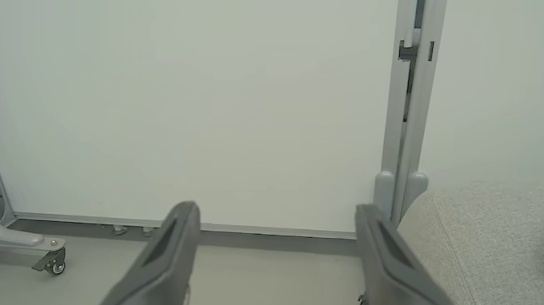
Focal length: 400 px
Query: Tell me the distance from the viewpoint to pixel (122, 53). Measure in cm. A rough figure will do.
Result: 82 centimeters.
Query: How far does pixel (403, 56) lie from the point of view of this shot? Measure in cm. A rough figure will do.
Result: 76 centimeters.
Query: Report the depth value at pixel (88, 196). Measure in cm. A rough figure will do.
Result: 96 centimeters.
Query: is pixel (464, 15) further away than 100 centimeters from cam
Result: No.
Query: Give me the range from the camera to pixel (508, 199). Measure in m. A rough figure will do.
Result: 0.47 meters.
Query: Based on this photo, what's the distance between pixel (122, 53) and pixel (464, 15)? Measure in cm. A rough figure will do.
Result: 66 centimeters.
